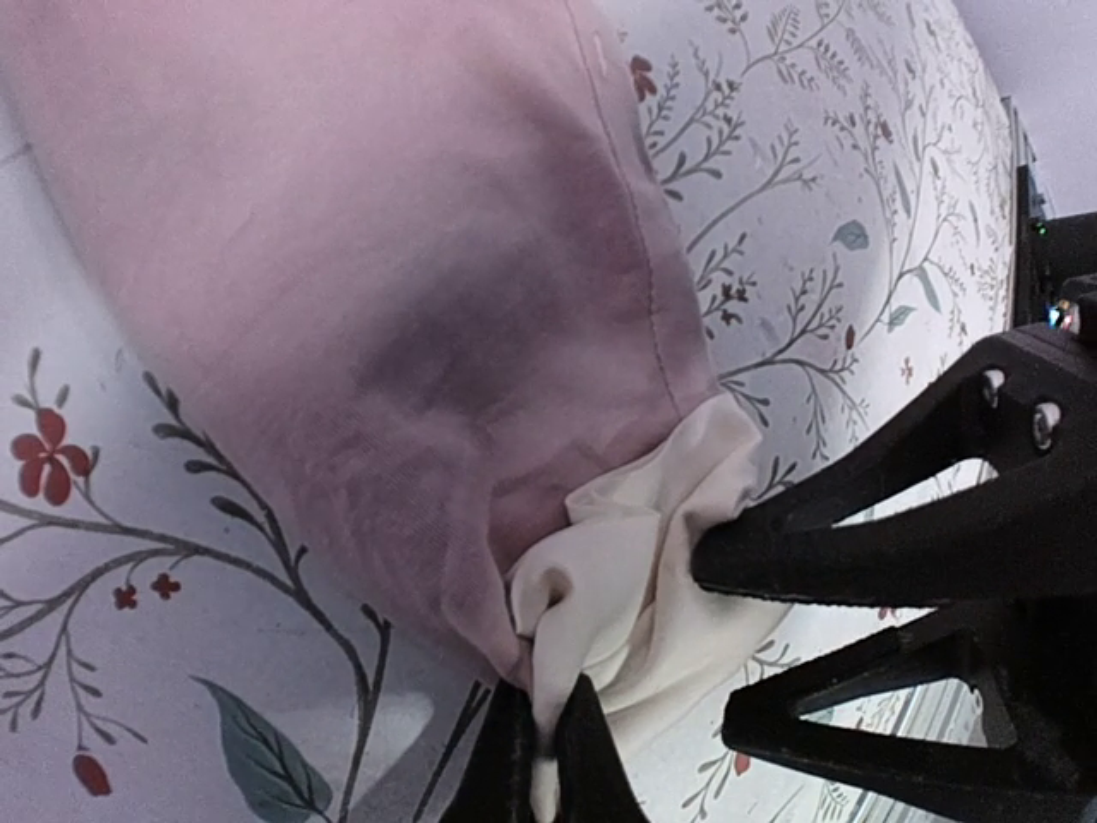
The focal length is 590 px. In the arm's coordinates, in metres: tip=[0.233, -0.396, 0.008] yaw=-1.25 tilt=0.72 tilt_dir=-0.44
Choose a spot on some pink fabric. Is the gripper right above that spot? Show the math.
Pink fabric: at (374, 223)
Spot straight below the gripper: (525, 685)
Error right in the image ~ -0.030 m
Error up in the image ~ 0.077 m
Image right, in the arm's axes = (cos(yaw), sin(yaw)) = (cos(-1.25), sin(-1.25)) = (0.315, -0.949)
Image up, in the arm's axes = (-sin(yaw), cos(yaw)) = (0.949, 0.315)
Move = error right * image right + error up * image up = -0.030 * (0.315, -0.949) + 0.077 * (0.949, 0.315) = (0.064, 0.053) m
New position = tip + move = (0.233, -0.396) + (0.064, 0.053) = (0.297, -0.343) m
Distance to move = sqrt(0.064**2 + 0.053**2) = 0.083 m
Lined up (within 0.02 m)? 0.083 >= 0.02, so no
